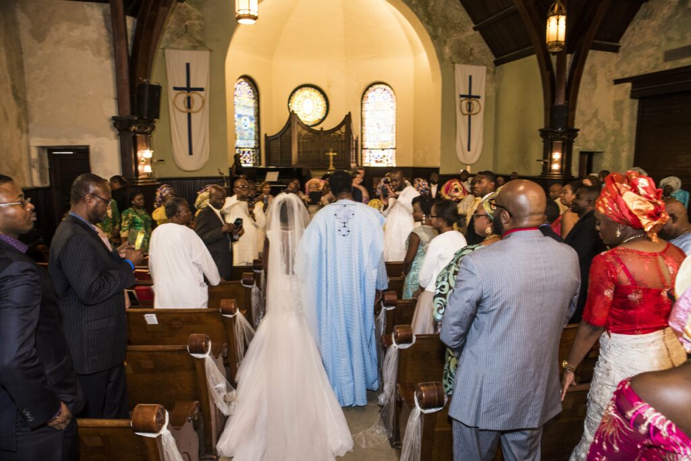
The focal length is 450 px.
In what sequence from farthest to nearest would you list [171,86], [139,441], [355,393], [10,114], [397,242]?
[171,86] > [10,114] > [397,242] > [355,393] > [139,441]

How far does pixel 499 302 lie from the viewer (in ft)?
6.08

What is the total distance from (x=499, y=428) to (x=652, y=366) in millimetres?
777

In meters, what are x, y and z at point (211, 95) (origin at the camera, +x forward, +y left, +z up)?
(11.87, 3.51, 3.54)

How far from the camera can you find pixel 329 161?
49.1 ft

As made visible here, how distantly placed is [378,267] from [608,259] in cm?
184

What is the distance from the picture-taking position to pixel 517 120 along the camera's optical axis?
13.1 metres

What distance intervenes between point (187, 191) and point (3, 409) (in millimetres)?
10420

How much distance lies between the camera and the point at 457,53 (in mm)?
13320

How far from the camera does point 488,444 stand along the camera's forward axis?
202cm

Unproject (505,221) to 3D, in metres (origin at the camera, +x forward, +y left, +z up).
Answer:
(1.94, -0.69, 0.04)

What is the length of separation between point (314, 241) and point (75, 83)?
8.06m

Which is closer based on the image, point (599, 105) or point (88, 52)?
point (88, 52)

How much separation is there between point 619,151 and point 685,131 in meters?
1.72

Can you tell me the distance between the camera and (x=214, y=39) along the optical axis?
1164 cm

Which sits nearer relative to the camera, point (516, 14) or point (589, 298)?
point (589, 298)

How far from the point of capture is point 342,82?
54.8 ft

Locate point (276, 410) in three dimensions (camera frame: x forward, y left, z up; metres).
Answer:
(2.98, 0.45, -1.18)

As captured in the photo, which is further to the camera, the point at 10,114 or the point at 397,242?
the point at 10,114

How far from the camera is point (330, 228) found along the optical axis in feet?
11.7

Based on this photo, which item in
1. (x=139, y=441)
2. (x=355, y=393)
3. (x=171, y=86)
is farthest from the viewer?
(x=171, y=86)

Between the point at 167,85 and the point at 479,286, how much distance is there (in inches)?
439

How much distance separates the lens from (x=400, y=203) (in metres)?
5.66
